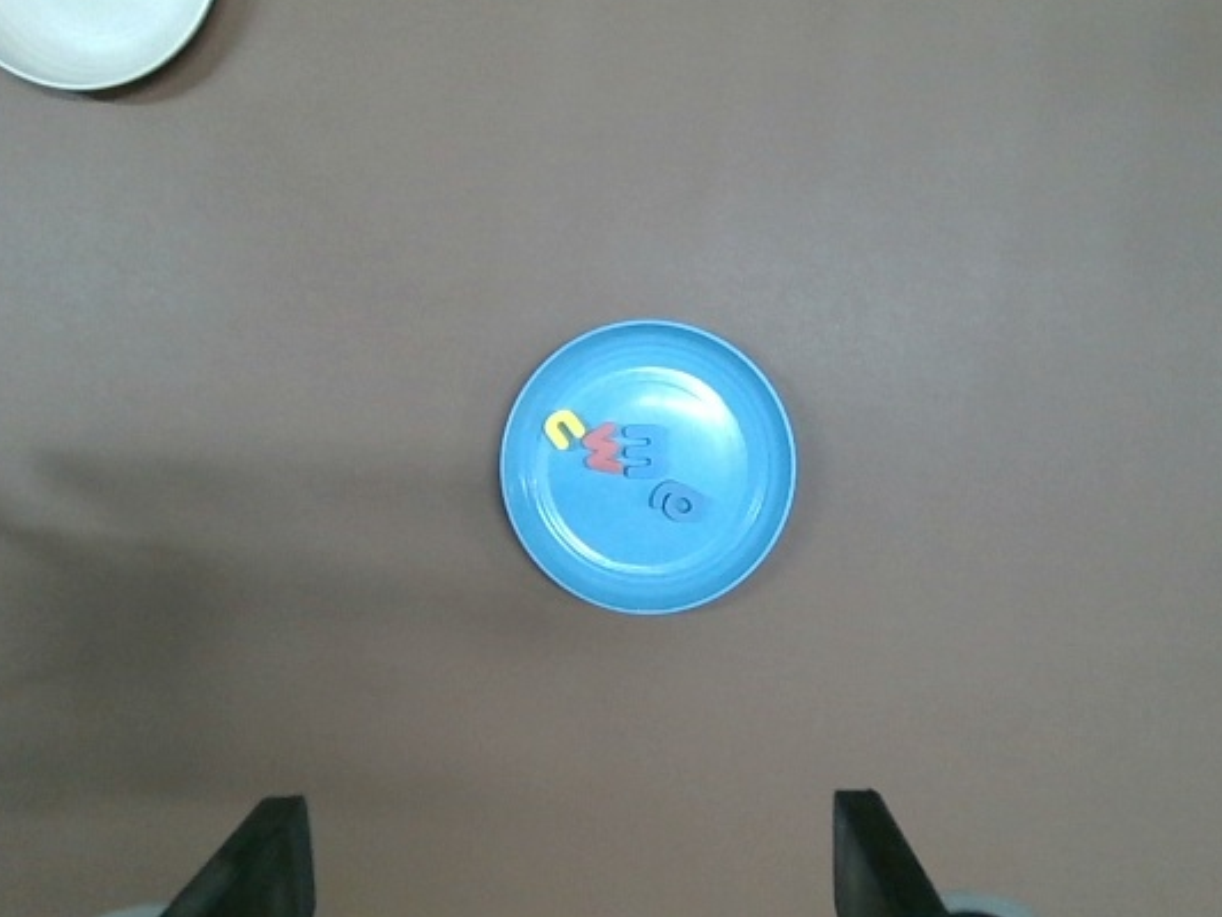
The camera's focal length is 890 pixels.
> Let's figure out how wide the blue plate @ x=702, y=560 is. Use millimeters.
197 millimeters
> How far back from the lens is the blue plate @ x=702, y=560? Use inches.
24.1 inches
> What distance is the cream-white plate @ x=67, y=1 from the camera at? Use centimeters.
58.0 centimeters
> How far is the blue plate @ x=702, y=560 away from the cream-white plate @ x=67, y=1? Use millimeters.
563 millimeters
